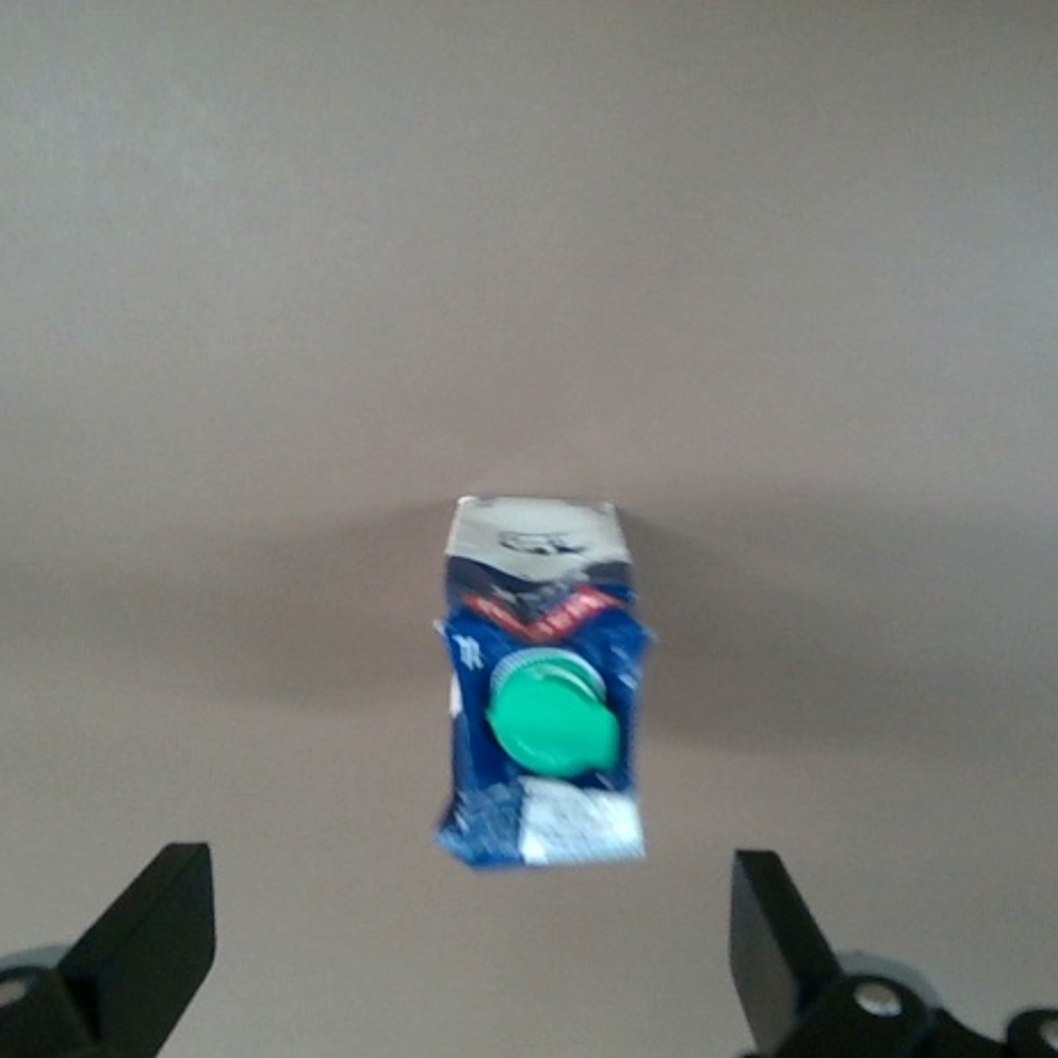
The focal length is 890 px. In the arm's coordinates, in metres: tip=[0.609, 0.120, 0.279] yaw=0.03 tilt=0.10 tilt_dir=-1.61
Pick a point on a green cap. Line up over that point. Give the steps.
Green cap: pixel (550, 719)
Where the gripper would land: (500, 694)
Error right in the image ~ 0.014 m
Error up in the image ~ -0.007 m
Image right, in the arm's axes = (cos(yaw), sin(yaw)) = (cos(0.03), sin(0.03)) = (1.000, 0.030)
Image up, in the arm's axes = (-sin(yaw), cos(yaw)) = (-0.030, 1.000)
Move = error right * image right + error up * image up = 0.014 * (1.000, 0.030) + (-0.007) * (-0.030, 1.000) = (0.014, -0.007) m
Goal = tip + move = (0.609, 0.120) + (0.014, -0.007) = (0.623, 0.113) m
Length of the move = sqrt(0.014**2 + (-0.007)**2) = 0.016 m
Lined up to begin with (within 0.02 m)? 0.016 < 0.02, so yes
